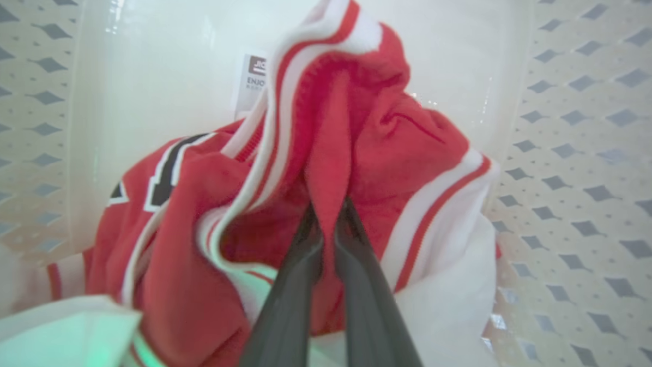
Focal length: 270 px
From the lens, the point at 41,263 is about 103 millimeters away.
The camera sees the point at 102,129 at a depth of 113 millimeters.
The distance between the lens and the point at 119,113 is 114 millimeters.
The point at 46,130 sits 100 millimeters from the camera.
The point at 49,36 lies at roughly 93 millimeters from the camera.
